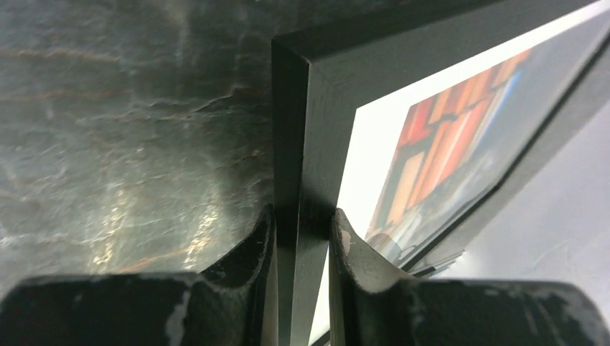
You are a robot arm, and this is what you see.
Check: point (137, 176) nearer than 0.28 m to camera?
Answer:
Yes
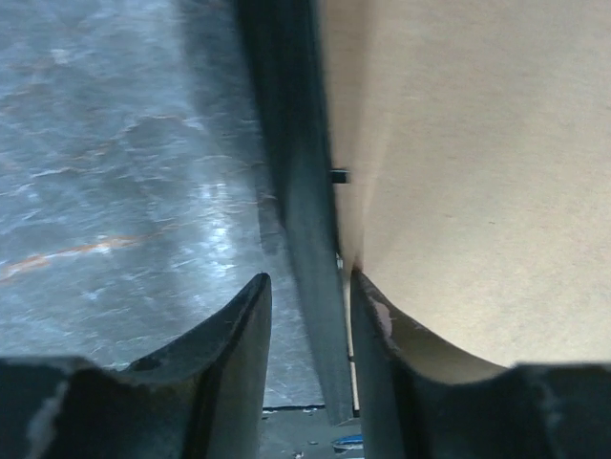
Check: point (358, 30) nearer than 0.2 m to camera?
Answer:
Yes
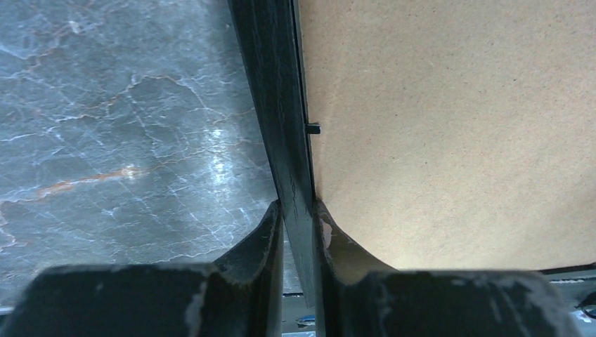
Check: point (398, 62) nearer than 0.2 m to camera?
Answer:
Yes
